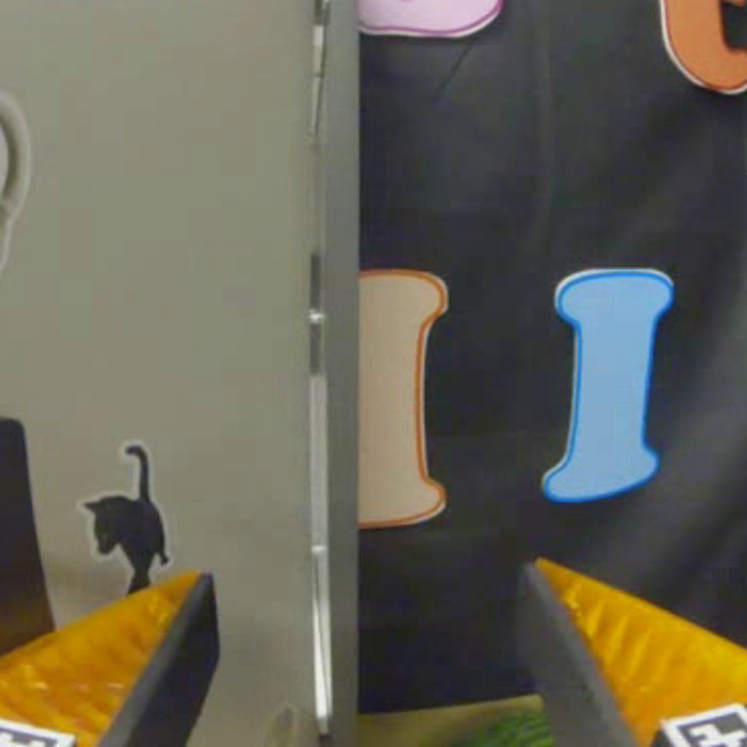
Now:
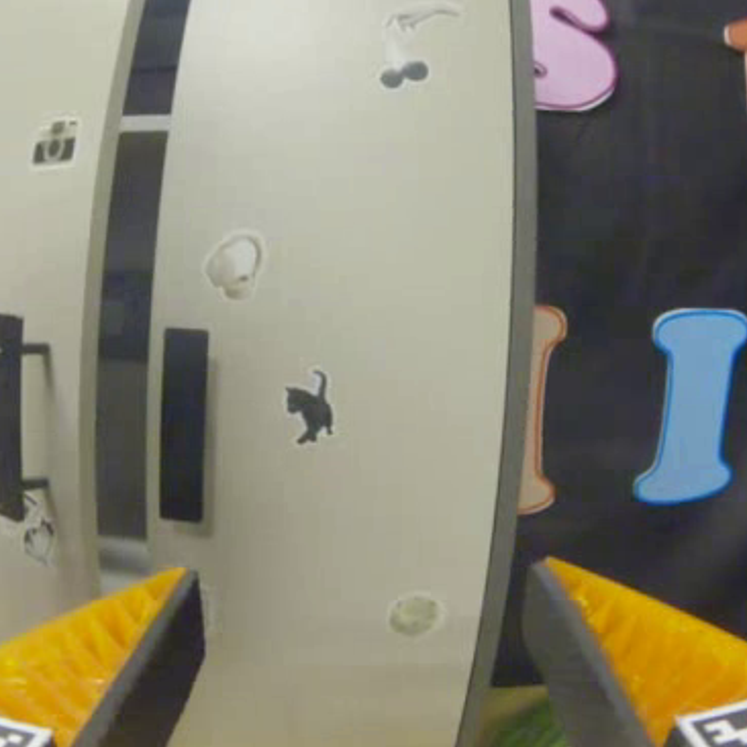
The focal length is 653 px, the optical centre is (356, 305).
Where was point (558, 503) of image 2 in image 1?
[450, 508]
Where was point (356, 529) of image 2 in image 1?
hidden
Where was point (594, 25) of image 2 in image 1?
out of view
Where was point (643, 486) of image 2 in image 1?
[554, 482]
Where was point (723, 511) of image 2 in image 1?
[650, 506]
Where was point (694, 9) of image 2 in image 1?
out of view
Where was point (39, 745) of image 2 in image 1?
on the gripper
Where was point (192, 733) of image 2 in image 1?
out of view
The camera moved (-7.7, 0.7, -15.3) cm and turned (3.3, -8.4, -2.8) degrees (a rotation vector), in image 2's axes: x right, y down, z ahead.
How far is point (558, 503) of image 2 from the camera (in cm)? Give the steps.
In image 1: (450, 508)
Lens distortion: too large to triangulate
Estimated depth ≈ 82.7 cm
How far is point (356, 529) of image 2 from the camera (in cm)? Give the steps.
In image 1: hidden, so can't triangulate
Estimated depth ≈ 44.5 cm
